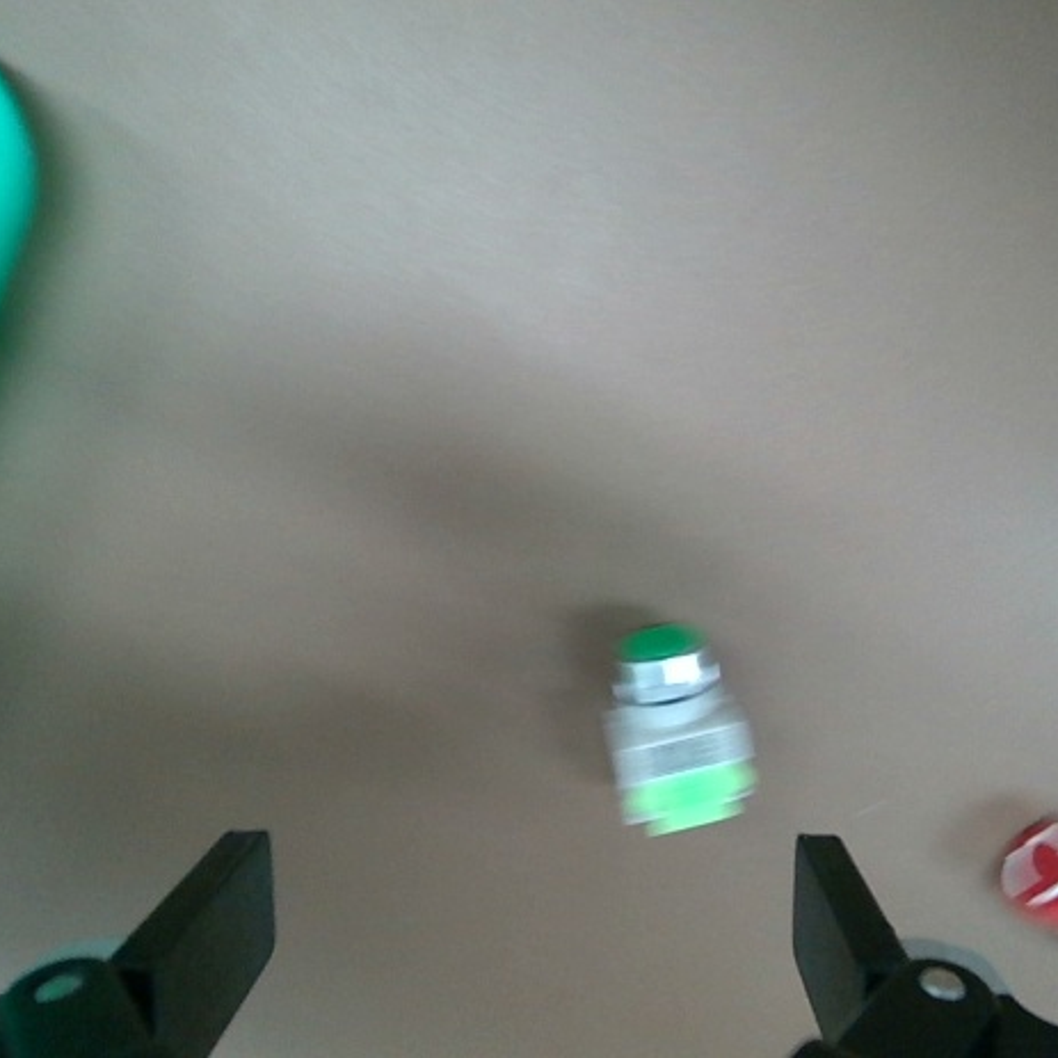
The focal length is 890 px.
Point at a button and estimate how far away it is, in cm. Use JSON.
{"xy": [672, 743], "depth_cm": 28.8}
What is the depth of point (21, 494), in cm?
26.4
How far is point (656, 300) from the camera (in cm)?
27.4
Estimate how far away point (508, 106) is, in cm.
25.5
